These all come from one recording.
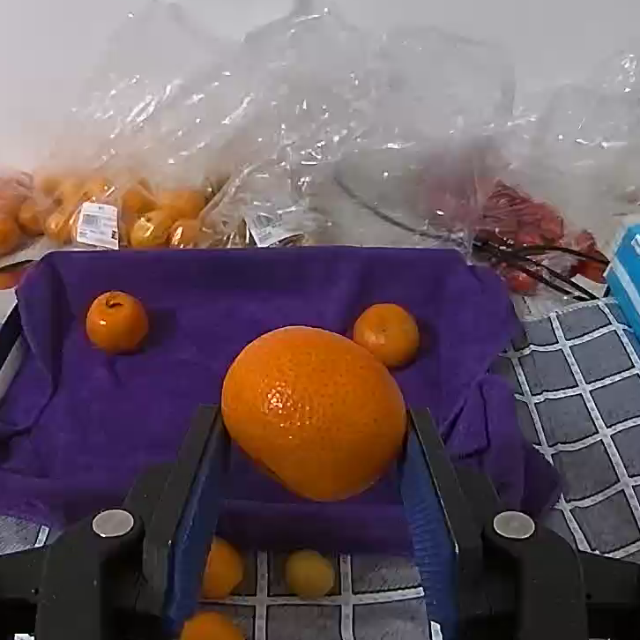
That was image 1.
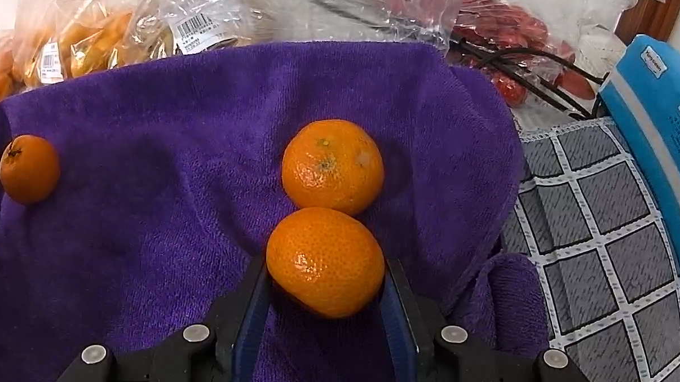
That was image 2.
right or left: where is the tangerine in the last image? left
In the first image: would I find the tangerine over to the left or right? left
